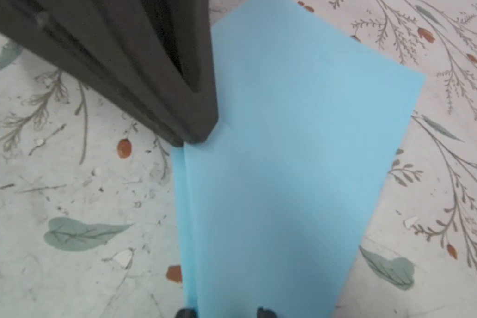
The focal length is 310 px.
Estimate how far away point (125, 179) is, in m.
0.12
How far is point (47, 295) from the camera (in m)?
0.09
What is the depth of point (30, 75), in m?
0.12
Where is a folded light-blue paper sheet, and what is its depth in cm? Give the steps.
Location: (291, 168)
Edges: (173, 186), (355, 257)
Span in the image = sqrt((355 - 173)^2 + (257 - 186)^2) = 195 px
True span ≈ 8.0 cm
Distance from the camera = focal length * true span / span in the image = 310 * 8.0 / 195 = 12.7 cm
